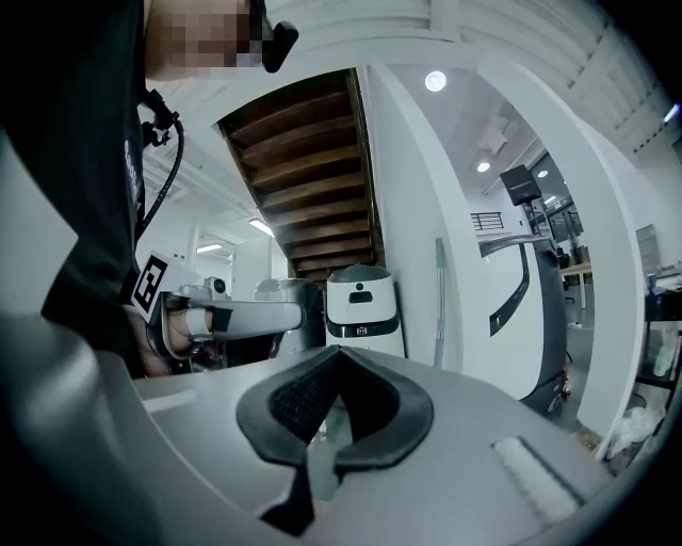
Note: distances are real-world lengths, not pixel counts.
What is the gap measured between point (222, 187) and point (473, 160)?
733.0cm

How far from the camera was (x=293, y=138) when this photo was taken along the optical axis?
1182 millimetres

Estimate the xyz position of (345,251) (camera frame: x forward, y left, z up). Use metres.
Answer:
(2.122, -0.049, 0.190)

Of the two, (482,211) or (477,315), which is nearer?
(477,315)

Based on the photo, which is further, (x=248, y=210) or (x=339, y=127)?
(x=248, y=210)

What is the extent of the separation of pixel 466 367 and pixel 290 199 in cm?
184.8

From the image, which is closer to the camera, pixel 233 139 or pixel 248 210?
pixel 233 139

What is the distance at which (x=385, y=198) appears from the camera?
149.0cm

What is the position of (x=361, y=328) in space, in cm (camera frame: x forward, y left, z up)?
(105.4, -13.5, -43.6)

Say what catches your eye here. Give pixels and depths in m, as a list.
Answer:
- mop (440, 303): 0.451 m

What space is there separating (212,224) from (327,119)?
2.55 metres

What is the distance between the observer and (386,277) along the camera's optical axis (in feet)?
3.84

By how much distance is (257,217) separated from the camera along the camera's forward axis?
99.10 inches

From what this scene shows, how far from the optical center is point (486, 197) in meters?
4.94

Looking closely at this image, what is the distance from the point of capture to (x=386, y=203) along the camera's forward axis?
1455mm

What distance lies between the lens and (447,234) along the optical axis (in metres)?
0.42

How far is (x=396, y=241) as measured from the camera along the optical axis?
4.104 feet

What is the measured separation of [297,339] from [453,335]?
1268 mm
